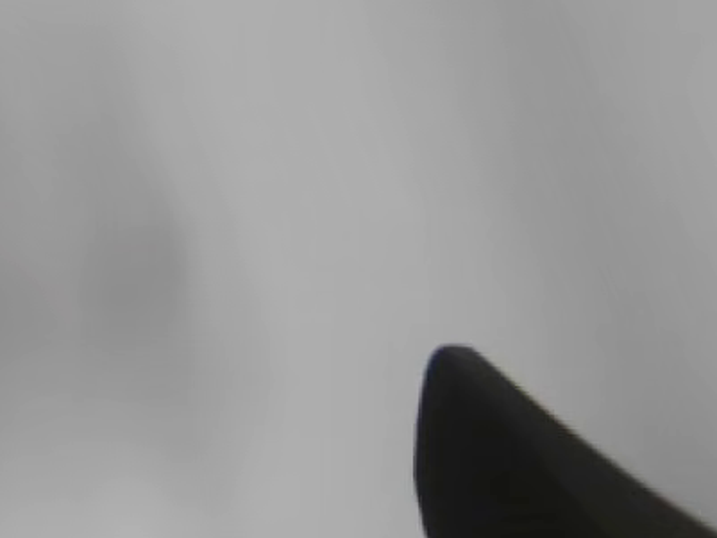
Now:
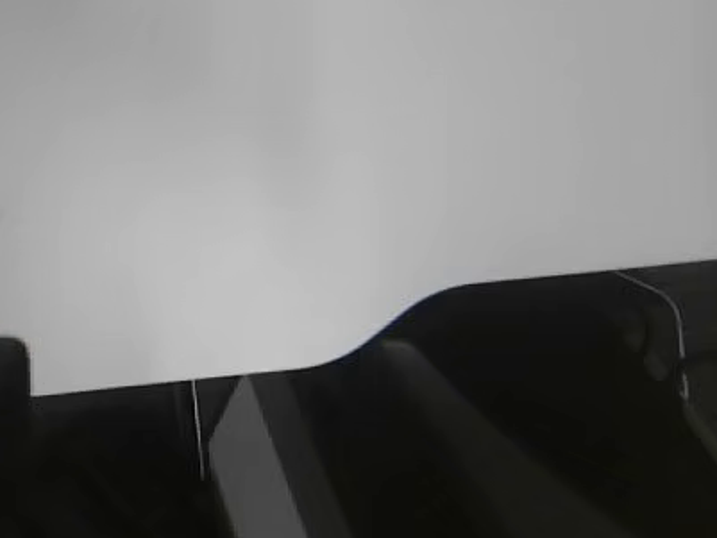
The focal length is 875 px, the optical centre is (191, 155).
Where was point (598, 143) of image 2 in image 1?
out of view
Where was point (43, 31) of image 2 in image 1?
out of view
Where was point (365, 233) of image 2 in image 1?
out of view
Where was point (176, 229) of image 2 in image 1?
out of view
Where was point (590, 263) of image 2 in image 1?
out of view
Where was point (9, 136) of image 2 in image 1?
out of view
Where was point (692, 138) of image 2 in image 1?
out of view
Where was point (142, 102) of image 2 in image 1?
out of view
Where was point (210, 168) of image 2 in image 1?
out of view
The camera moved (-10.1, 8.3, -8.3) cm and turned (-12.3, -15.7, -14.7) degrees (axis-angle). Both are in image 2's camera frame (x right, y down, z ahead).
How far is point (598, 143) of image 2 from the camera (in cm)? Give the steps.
In image 1: out of view, so can't triangulate
Depth ≈ 27.9 cm
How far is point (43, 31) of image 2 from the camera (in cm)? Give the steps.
In image 1: out of view, so can't triangulate
Depth ≈ 29.7 cm
